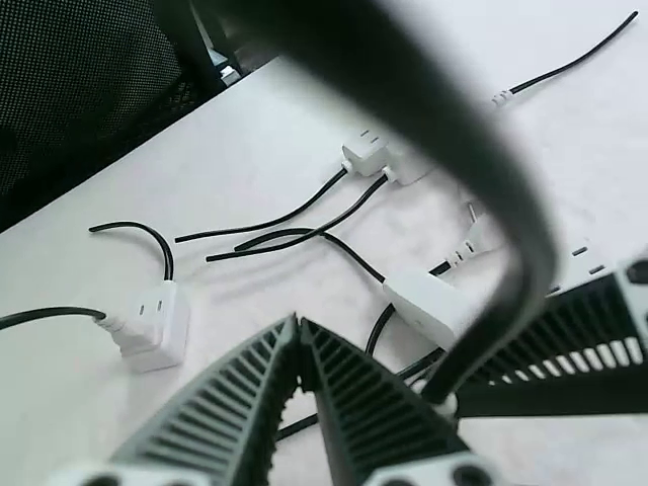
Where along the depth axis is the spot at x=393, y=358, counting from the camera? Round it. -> The spot at x=393, y=358 lies at roughly 0.21 meters from the camera.
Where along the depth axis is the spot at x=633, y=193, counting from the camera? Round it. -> The spot at x=633, y=193 lies at roughly 0.22 meters from the camera.
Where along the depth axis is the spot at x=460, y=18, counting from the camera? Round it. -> The spot at x=460, y=18 lies at roughly 0.33 meters from the camera.
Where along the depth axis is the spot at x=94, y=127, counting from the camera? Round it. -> The spot at x=94, y=127 lies at roughly 0.60 meters from the camera.
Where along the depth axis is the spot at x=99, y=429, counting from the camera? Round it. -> The spot at x=99, y=429 lies at roughly 0.23 meters from the camera.
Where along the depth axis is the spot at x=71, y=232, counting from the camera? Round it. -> The spot at x=71, y=232 lies at roughly 0.31 meters from the camera.
